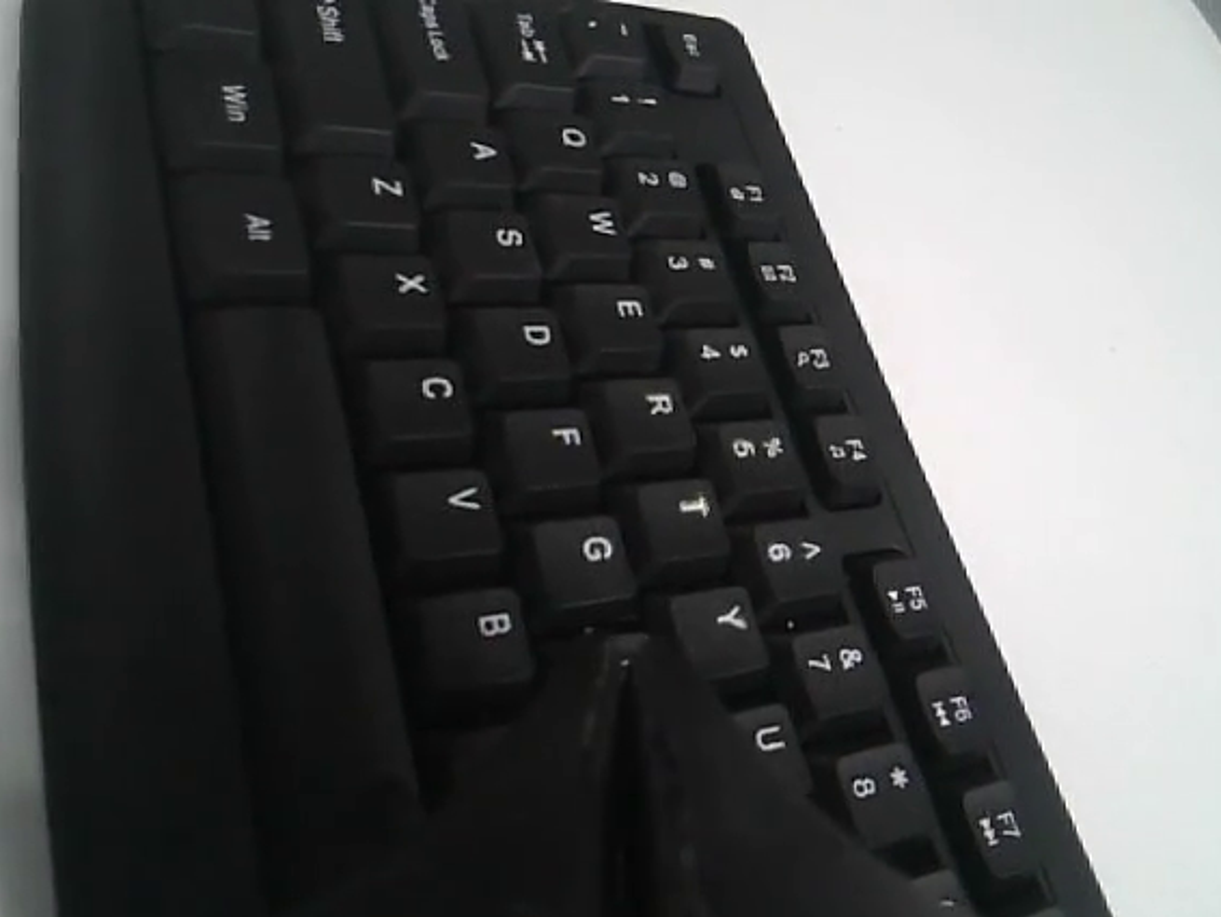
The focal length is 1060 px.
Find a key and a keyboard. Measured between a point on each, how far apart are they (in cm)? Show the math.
Key: at (238, 231), depth ≈ 15.8 cm
Keyboard: at (445, 350), depth ≈ 16.8 cm
Difference across the image ≈ 3.3 cm
Depth difference = 16.8 − 15.8 = 1.0 cm
Straight-line distance = √(difference across the image² + depth difference²) = √(3.3² + 1.0²) = 3.4 cm
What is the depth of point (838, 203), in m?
0.261
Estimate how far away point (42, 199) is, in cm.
15.6
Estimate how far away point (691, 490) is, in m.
0.171
